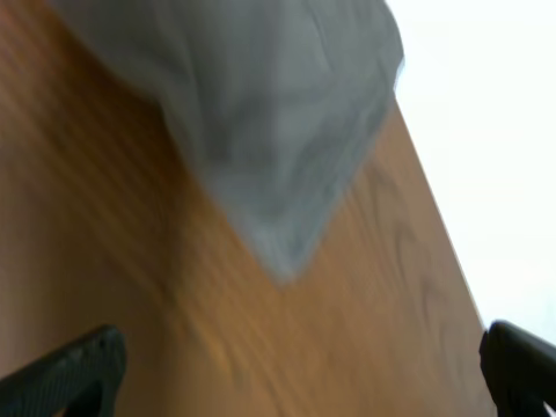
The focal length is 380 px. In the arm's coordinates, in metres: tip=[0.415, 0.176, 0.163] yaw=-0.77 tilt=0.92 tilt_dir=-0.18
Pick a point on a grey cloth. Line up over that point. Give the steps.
Grey cloth: at (266, 73)
Where the gripper would land: (74, 263)
Offset right in the picture ≈ 0.109 m
Offset up in the picture ≈ 0.130 m
Picture right, in the arm's axes = (cos(yaw), sin(yaw)) = (cos(-0.77), sin(-0.77)) = (0.718, -0.696)
Picture up, in the arm's axes = (-sin(yaw), cos(yaw)) = (0.696, 0.718)
Move = offset right × picture right + offset up × picture up = 0.109 × (0.718, -0.696) + 0.130 × (0.696, 0.718) = (0.169, 0.017) m
Goal = tip + move = (0.415, 0.176) + (0.169, 0.017) = (0.584, 0.193) m
Distance to move = √(0.169² + 0.017²) = 0.170 m
Lined up already (within 0.02 m)? 0.170 ≥ 0.02, so no
